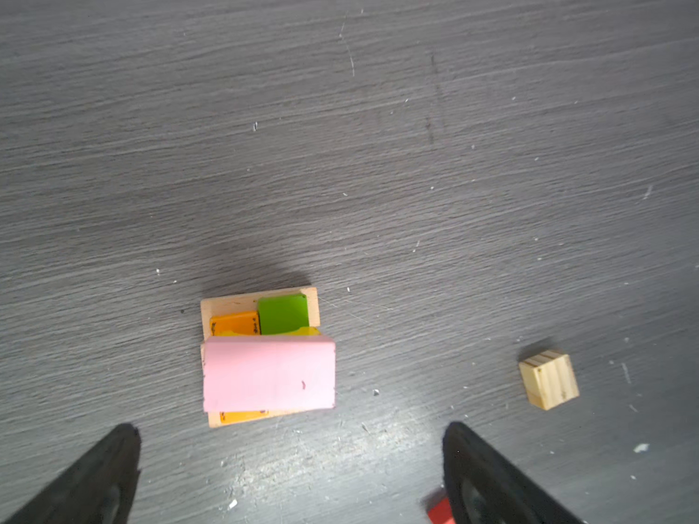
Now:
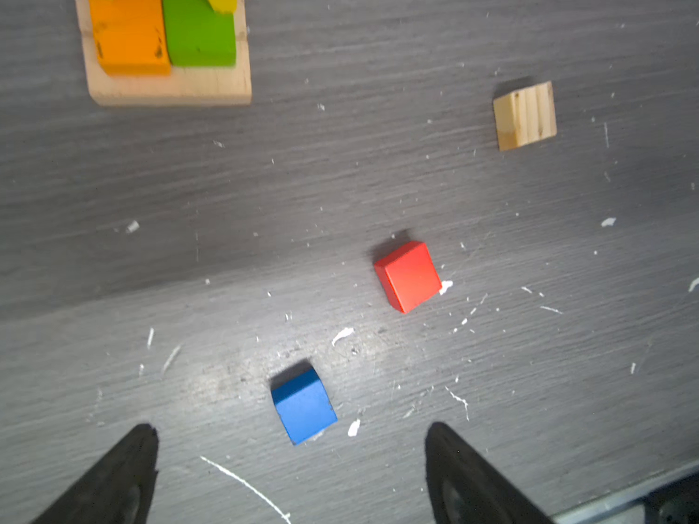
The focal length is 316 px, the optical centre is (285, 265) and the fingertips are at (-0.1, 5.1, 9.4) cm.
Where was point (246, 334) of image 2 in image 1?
out of view
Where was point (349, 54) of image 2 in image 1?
[395, 347]
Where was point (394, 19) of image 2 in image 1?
[429, 315]
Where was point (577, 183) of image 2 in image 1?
[605, 418]
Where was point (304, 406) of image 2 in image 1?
out of view
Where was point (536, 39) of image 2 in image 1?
[550, 307]
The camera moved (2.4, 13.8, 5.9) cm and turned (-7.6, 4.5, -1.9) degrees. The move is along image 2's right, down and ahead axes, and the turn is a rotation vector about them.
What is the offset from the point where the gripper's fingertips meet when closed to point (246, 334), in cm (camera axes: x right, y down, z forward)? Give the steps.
Same point in image 1: out of view, so can't triangulate
Depth ≈ 18.3 cm
Right of the camera ≈ -2.2 cm
Down from the camera ≈ 3.7 cm
From the fingertips = (right, down, depth) - fingertips = (-2.2, 3.7, 18.3) - (-0.1, 5.1, 9.4) = (-2.1, -1.4, 8.9) cm
If I closed now, would that point be between the fingertips? no
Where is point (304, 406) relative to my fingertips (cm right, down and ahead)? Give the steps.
Same point in image 1: out of view, so can't triangulate
Depth ≈ 18.0 cm
Right of the camera ≈ 1.1 cm
Down from the camera ≈ 7.5 cm
From the fingertips = (right, down, depth) - fingertips = (1.1, 7.5, 18.0) - (-0.1, 5.1, 9.4) = (1.2, 2.4, 8.6) cm
If I closed now, would that point be between the fingertips? no
